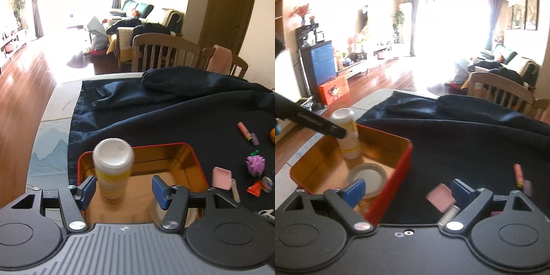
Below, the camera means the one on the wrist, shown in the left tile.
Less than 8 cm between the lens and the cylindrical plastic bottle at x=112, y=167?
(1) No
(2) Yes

1

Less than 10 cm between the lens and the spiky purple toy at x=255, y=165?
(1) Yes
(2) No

2

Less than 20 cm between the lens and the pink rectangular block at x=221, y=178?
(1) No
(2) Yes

1

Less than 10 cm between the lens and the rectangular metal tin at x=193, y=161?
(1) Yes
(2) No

2

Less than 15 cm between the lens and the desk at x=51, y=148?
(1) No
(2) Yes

1

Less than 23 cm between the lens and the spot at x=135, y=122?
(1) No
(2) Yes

1

